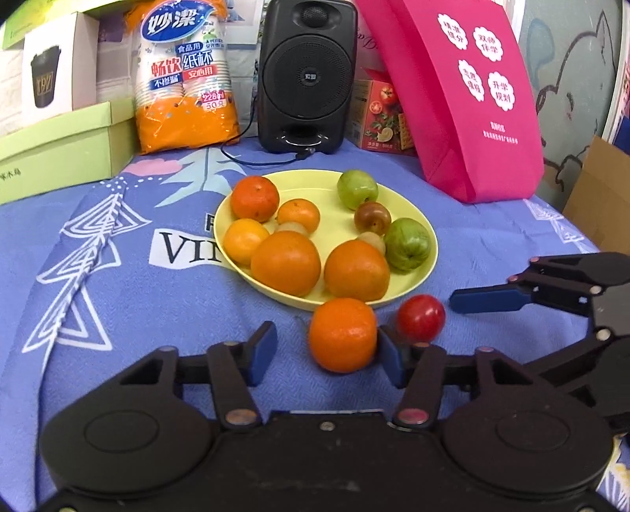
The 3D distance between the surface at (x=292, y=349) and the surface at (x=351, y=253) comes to 0.065 m.
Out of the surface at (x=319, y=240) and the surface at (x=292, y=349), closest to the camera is the surface at (x=292, y=349).
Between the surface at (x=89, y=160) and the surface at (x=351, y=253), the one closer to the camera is the surface at (x=351, y=253).
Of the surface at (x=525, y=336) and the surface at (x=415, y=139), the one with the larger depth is the surface at (x=415, y=139).
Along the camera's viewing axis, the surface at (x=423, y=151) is 0.352 m out.
